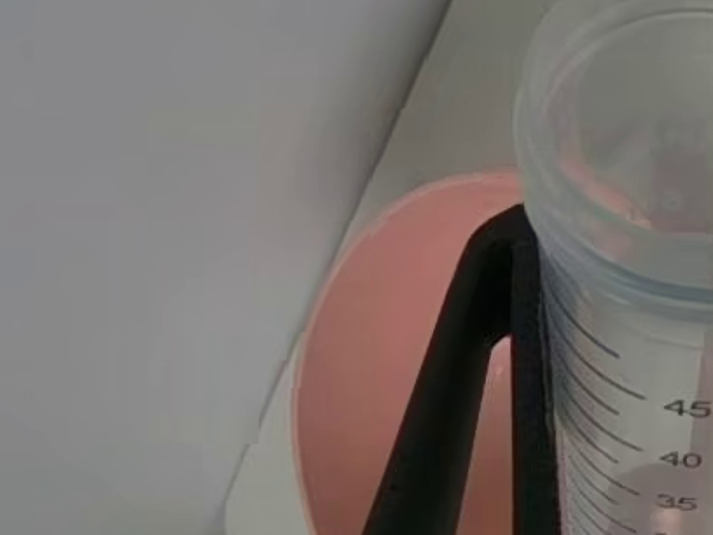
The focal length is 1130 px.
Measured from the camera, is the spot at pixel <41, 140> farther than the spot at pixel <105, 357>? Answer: no
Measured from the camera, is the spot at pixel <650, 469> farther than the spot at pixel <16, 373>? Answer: no
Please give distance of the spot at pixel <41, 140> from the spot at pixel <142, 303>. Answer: 0.077 m
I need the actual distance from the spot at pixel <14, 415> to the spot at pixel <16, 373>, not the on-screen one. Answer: 0.017 m
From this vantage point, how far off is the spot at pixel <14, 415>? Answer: 0.386 m
